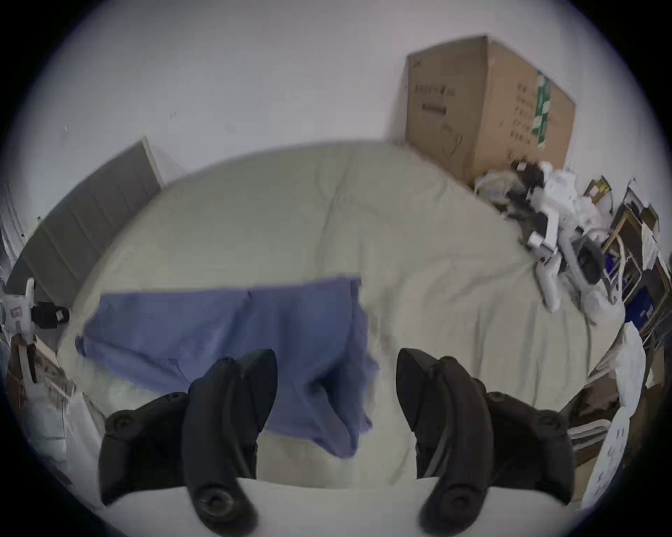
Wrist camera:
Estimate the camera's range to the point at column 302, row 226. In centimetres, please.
It's roughly 37.6 cm from the lens.
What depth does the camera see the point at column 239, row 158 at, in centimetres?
Looks like 85.5 cm.
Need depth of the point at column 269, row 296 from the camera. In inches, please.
Somewhere near 10.4 in.
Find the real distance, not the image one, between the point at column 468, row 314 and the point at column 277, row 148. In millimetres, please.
roughly 1071 mm
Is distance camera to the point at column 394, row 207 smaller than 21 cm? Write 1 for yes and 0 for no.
0
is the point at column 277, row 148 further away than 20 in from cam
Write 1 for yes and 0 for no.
1
